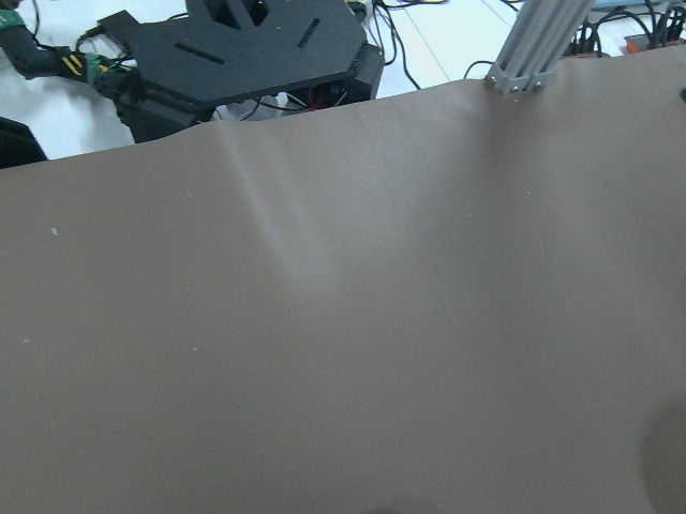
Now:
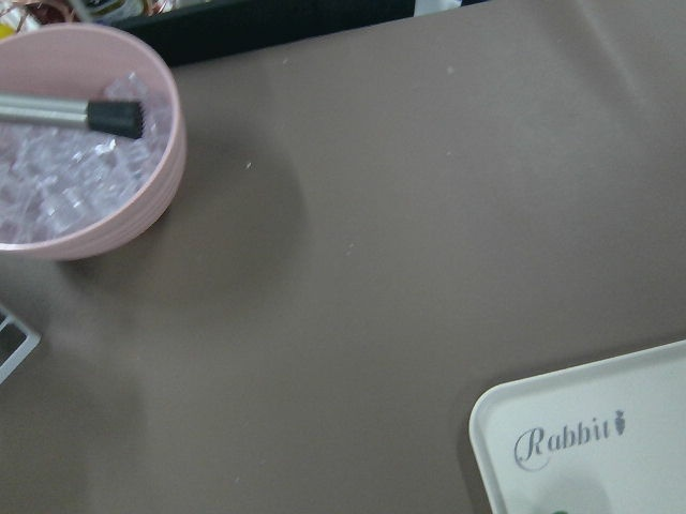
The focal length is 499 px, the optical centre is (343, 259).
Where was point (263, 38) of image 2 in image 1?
out of view
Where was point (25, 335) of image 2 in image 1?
out of view
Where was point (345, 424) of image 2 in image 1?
out of view
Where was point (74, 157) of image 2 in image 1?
out of view
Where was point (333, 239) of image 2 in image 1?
out of view
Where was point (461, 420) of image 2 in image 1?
out of view
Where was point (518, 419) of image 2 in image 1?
out of view
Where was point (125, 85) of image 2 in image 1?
out of view
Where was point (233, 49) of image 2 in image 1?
out of view
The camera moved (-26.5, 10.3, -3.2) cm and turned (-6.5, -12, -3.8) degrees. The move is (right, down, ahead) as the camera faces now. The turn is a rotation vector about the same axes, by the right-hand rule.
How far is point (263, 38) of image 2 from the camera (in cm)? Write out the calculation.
Same point in image 1: out of view, so can't triangulate
Estimated depth ≈ 48.6 cm
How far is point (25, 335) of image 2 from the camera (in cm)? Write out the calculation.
Same point in image 1: out of view, so can't triangulate
Estimated depth ≈ 38.6 cm
